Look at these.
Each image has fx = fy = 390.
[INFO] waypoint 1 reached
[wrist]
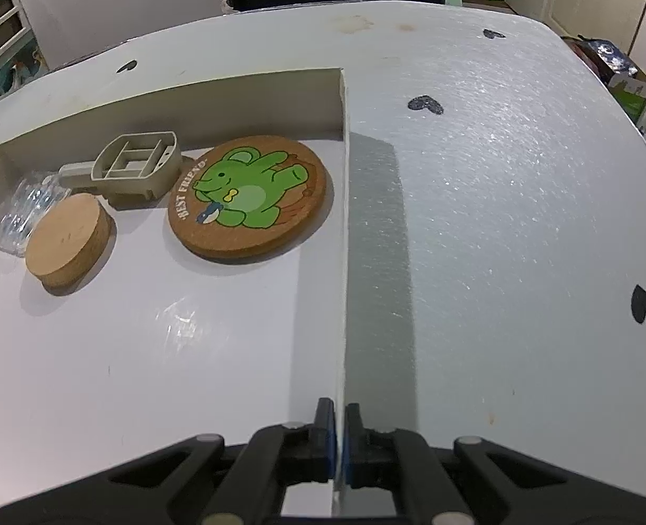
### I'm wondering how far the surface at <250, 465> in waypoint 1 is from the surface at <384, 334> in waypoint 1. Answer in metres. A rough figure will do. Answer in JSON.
{"answer_m": 0.12}

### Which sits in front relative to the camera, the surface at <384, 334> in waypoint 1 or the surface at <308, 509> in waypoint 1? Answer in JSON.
{"answer": "surface at <308, 509> in waypoint 1"}

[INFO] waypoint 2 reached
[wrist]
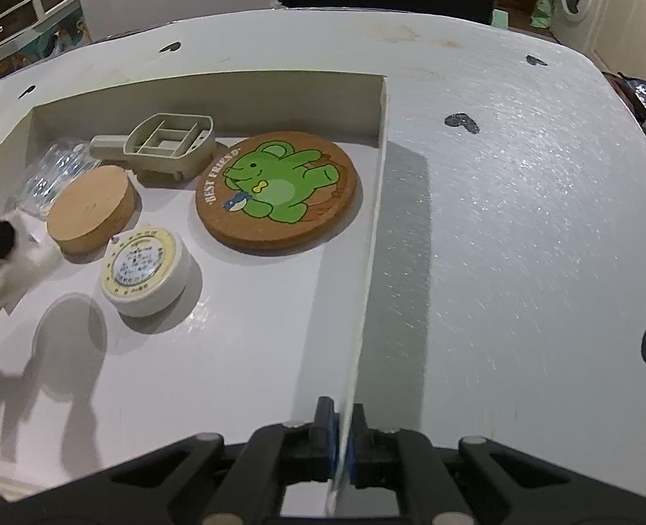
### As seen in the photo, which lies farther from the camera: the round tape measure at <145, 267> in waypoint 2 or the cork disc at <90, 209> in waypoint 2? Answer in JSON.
{"answer": "cork disc"}

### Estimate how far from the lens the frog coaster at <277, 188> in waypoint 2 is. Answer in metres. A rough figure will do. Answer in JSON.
{"answer_m": 0.23}

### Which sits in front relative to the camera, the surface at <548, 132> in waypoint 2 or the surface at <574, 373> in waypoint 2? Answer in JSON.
{"answer": "surface at <574, 373> in waypoint 2"}

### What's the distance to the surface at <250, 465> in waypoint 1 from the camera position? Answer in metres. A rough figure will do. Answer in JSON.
{"answer_m": 0.07}

